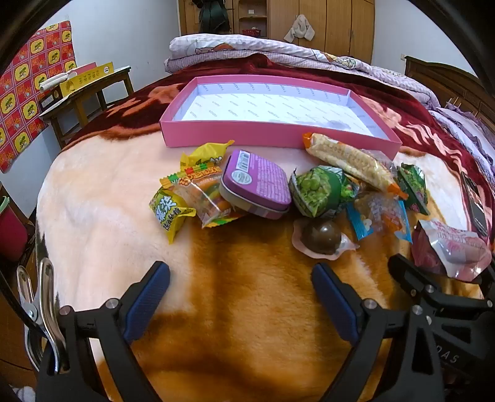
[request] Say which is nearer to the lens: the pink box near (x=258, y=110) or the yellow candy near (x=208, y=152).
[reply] That would be the yellow candy.
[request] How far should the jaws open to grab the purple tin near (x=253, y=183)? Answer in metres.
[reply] Somewhere near 0.044 metres.
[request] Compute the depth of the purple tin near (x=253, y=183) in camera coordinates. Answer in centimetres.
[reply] About 11.3 centimetres.
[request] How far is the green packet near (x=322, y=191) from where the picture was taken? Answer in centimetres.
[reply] That's 10.8 centimetres.
